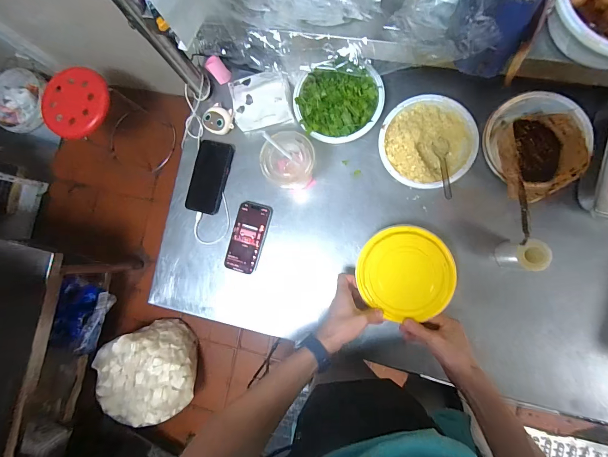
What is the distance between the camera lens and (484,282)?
62.2 centimetres

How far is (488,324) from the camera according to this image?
61.9cm

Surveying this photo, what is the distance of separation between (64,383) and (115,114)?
121.4 centimetres

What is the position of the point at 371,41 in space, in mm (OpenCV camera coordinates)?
(91, -250, 420)

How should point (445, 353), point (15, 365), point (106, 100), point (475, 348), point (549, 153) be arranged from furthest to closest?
point (106, 100) → point (15, 365) → point (475, 348) → point (549, 153) → point (445, 353)

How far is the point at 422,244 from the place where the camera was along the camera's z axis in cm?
55.0

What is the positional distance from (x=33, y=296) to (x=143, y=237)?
2.073 feet

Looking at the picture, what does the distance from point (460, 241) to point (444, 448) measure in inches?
14.90

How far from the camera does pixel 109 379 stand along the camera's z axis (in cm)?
125.8

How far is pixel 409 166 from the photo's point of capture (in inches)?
22.75

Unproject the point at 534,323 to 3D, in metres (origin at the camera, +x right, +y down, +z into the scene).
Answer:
(0.440, 0.180, 0.596)

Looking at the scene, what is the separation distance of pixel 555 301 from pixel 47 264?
1.355 meters

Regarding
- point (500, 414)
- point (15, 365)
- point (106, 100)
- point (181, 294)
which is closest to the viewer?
point (500, 414)

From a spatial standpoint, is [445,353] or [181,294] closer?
[445,353]

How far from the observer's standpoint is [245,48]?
17.80 inches

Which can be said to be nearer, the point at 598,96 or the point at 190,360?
the point at 598,96

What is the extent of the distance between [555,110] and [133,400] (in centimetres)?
155.8

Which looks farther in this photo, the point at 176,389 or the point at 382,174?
the point at 176,389

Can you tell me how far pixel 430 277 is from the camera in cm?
54.7

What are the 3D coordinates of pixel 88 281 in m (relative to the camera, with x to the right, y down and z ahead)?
(-0.878, 0.217, 1.274)

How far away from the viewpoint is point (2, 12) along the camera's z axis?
136.5cm

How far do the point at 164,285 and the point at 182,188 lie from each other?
0.712 ft

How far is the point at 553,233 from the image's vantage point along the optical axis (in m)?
0.572
